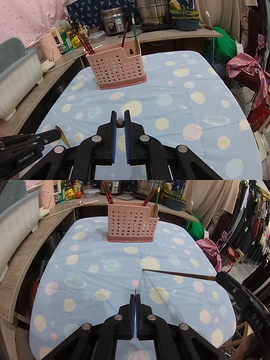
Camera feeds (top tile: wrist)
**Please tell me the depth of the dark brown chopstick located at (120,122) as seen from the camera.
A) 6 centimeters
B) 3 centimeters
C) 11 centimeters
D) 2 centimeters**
C) 11 centimeters

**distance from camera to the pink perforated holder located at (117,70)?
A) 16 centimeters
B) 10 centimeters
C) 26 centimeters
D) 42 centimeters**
D) 42 centimeters

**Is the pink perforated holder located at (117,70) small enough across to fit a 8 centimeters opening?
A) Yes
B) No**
B) No

